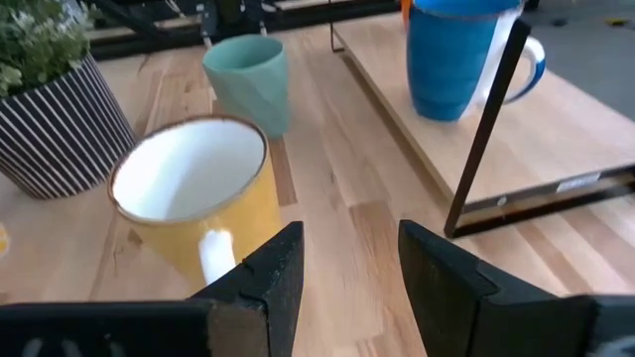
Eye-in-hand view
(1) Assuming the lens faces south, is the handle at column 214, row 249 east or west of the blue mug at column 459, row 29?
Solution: East
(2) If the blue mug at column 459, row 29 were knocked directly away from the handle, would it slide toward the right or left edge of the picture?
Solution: Right
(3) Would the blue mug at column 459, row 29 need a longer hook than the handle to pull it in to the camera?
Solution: Yes
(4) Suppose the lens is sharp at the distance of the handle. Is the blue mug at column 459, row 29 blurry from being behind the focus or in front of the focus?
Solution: Behind the focus
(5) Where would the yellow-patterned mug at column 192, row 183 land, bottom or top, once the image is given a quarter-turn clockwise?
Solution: Top
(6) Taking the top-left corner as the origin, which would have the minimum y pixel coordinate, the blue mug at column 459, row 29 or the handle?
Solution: The blue mug
